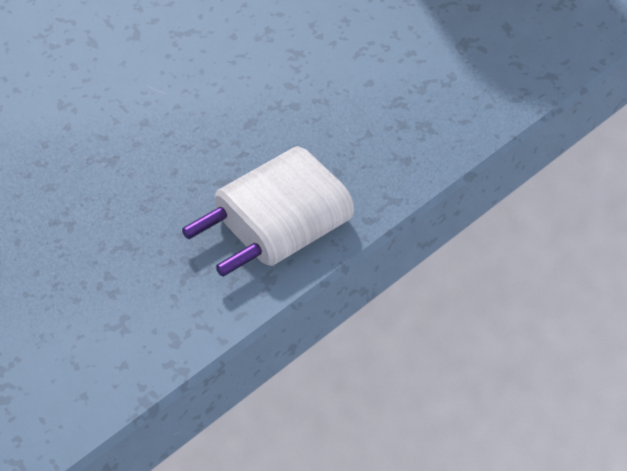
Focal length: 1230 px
Question: Estimate how far from the lens pixel (282, 201) is. (Unit: inches)
Answer: 15.2 inches

Question: Is the charger near (277, 209) or pixel (500, 322) the nearer one?
Answer: the charger near (277, 209)

Question: Please verify whether the lens is less than 9 inches from pixel (262, 171). Return a boolean.
Answer: false

